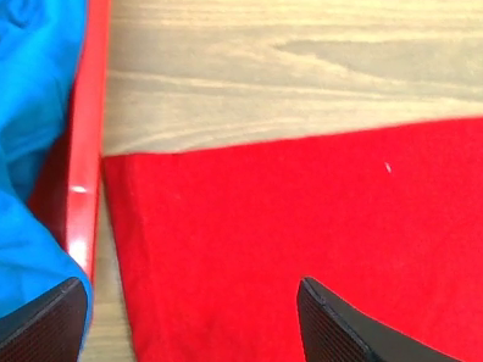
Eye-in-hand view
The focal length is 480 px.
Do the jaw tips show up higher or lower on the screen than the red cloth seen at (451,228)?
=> lower
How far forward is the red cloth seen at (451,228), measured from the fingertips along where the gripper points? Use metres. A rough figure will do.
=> 0.13 m
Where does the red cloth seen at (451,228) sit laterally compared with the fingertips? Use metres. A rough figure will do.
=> 0.17 m right
